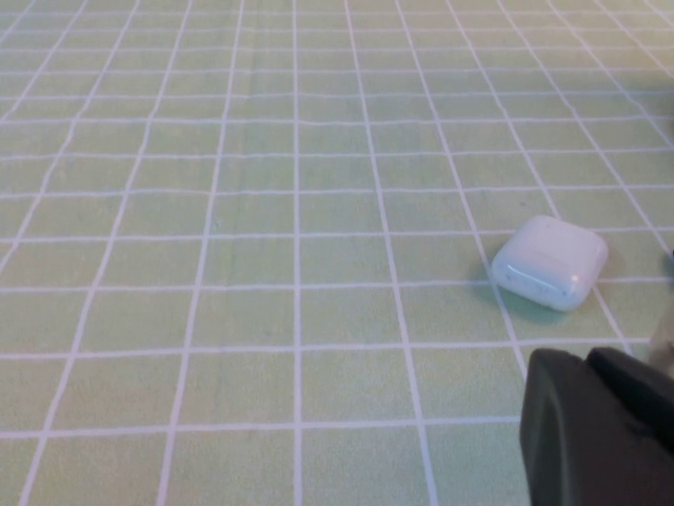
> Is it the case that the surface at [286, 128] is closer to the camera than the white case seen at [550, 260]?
no
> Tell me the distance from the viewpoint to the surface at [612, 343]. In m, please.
0.284 metres
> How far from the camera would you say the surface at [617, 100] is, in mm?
451 millimetres
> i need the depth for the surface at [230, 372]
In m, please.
0.269 metres
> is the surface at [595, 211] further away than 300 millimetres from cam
yes
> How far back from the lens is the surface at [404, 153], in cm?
39.8 centimetres
